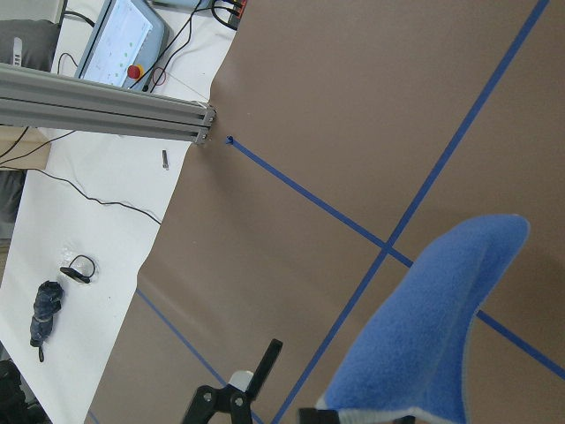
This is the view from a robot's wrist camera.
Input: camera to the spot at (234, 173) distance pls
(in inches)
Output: 27.8 in
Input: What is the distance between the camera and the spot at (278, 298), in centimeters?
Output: 67.8 cm
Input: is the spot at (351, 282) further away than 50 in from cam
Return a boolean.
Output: false
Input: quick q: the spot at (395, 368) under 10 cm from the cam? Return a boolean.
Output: false
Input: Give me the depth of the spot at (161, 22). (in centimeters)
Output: 88.5 cm
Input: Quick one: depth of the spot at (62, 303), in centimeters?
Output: 124.4 cm
